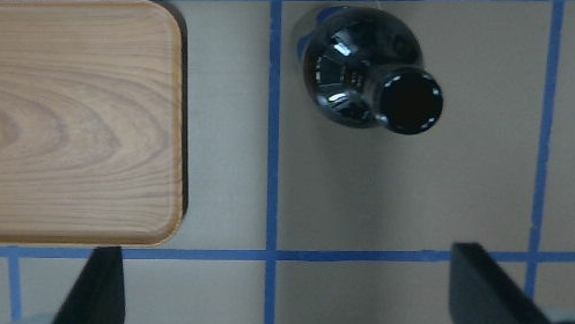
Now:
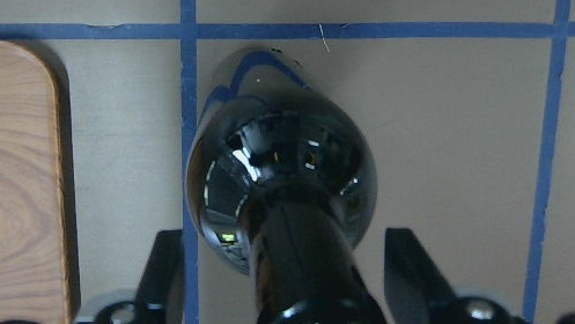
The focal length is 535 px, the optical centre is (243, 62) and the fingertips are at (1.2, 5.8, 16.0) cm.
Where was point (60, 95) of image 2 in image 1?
[184, 40]
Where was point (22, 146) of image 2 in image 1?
[152, 80]
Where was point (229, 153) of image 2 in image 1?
[331, 47]
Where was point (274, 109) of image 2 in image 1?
[358, 18]
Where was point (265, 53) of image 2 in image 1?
[337, 7]
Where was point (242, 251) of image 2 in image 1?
[348, 102]
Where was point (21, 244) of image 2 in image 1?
[147, 155]
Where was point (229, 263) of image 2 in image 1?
[333, 116]
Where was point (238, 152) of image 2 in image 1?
[336, 45]
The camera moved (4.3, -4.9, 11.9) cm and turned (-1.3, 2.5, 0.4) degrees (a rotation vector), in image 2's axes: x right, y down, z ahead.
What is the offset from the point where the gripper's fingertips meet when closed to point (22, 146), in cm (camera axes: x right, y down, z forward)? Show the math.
In image 1: (152, 80)
Lens distortion: small
With the camera's turn undone = (152, 80) rotated by (1.3, -2.5, -0.4) degrees = (128, 69)
Disparity in x = 128 - 22 = 106 px
Pixels from centre = 128 - 243 = -115 px
Depth = (focal length * move right - pixels from centre * move ahead) / disparity = (535 * 4.3 - (-115) * 11.9) / 106 = (2300.5 - (-1368.5)) / 106 = 3669 / 106 = 34.6 cm
Right of the camera = (x - centre x) * depth / focal length = (22 - 243) * 34.6 / 535 = -14.3 cm
Down from the camera = (y - centre y) * depth / focal length = (146 - 62) * 34.6 / 535 = 5.4 cm
Offset = (right, down, depth) - fingertips = (-14.3, 5.4, 34.6) - (1.2, 5.8, 16.0) = (-15.5, -0.4, 18.6) cm
Would the fingertips close on that exact spot? no
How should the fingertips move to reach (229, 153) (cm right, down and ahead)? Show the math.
In image 1: (331, 47)
Lens distortion: small
With the camera's turn undone = (331, 47) rotated by (1.3, -2.5, -0.4) degrees = (307, 34)
Disparity in y = 34 - 153 = -119 px
Pixels from centre = 34 - 62 = -28 px
Depth = (focal length * move down - pixels from centre * move ahead) / disparity = (535 * (-4.9) - (-28) * 11.9) / (-119) = (-2621.5 - (-333.2)) / (-119) = -2288.3 / (-119) = 19.2 cm
Right of the camera = (x - centre x) * depth / focal length = (229 - 243) * 19.2 / 535 = -0.5 cm
Down from the camera = (y - centre y) * depth / focal length = (153 - 62) * 19.2 / 535 = 3.3 cm
Offset = (right, down, depth) - fingertips = (-0.5, 3.3, 19.2) - (1.2, 5.8, 16.0) = (-1.7, -2.5, 3.2) cm
Would the fingertips close on that exact spot? no
